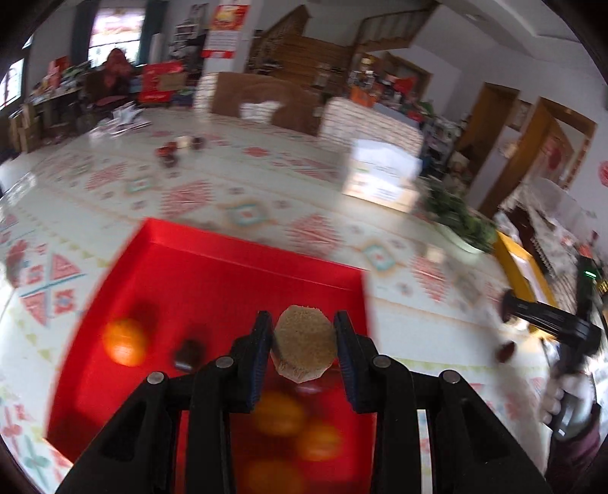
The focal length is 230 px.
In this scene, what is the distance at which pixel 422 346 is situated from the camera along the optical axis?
0.227m

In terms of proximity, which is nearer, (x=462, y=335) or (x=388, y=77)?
(x=462, y=335)

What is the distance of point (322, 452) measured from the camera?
0.114 meters

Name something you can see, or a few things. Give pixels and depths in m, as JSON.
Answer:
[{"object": "red tray", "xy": [227, 274], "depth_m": 0.223}, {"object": "small dark fruit", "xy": [188, 353], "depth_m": 0.143}]

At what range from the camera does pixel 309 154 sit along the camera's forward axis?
505 mm

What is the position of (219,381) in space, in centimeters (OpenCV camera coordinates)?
(-2.8, 4.2, 6.6)

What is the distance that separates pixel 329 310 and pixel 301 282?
0.041m

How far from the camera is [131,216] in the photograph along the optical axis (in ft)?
0.787

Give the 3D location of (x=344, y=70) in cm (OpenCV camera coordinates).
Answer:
(51.8, -235.4, 224.4)

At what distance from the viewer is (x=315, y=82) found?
266.2 centimetres

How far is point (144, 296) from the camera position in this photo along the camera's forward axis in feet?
0.582

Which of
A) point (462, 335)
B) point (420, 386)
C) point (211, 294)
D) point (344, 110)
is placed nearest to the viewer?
point (420, 386)

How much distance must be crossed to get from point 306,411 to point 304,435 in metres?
0.034

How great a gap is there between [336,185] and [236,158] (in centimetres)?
19.8

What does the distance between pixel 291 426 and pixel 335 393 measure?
57 mm

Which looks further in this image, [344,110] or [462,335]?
[344,110]

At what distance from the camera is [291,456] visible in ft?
0.410

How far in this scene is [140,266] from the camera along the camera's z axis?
0.643 ft
